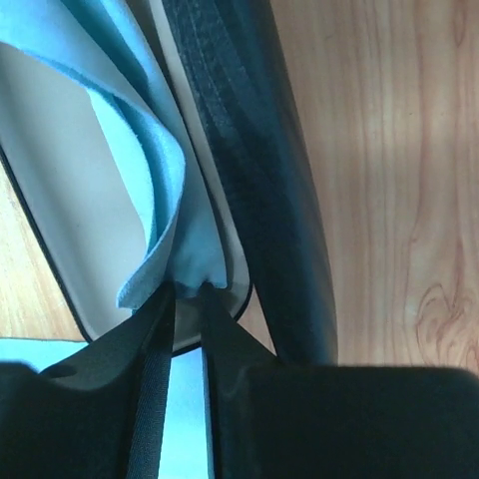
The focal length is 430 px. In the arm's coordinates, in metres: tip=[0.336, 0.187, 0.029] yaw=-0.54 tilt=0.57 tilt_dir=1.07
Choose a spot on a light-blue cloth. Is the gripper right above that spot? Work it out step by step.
Light-blue cloth: at (82, 35)
Going straight down, the gripper lands at: (188, 281)
Gap right in the image ≈ -0.024 m
Gap up in the image ≈ 0.080 m
Image right, in the arm's axes = (cos(yaw), sin(yaw)) = (cos(-0.54), sin(-0.54)) = (0.858, -0.514)
Image up, in the arm's axes = (-sin(yaw), cos(yaw)) = (0.514, 0.858)
Move = gap right · image right + gap up · image up = -0.024 · (0.858, -0.514) + 0.080 · (0.514, 0.858) = (0.021, 0.081) m
New position = tip + move = (0.336, 0.187) + (0.021, 0.081) = (0.357, 0.268) m
Length of the move = √(0.021² + 0.081²) = 0.084 m
Lined up (within 0.02 m)? 0.084 ≥ 0.02, so no
